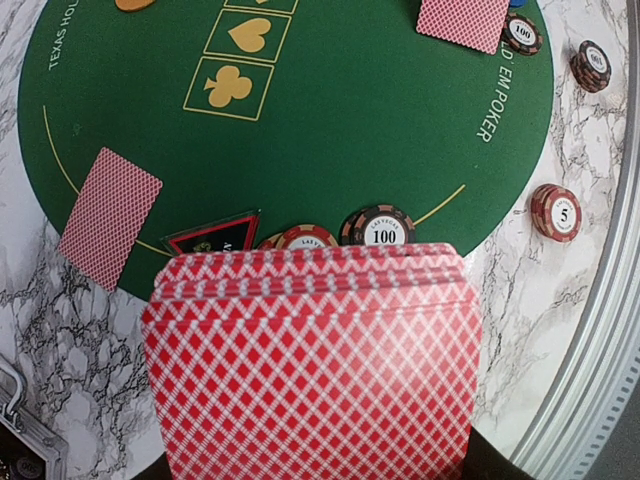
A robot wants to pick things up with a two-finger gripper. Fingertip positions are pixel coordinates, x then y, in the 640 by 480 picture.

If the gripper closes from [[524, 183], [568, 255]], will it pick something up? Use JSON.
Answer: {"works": true}

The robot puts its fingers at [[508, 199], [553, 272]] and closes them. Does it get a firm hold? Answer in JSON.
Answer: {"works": false, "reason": "slips"}

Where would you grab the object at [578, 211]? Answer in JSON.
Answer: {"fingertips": [[547, 170], [555, 255]]}

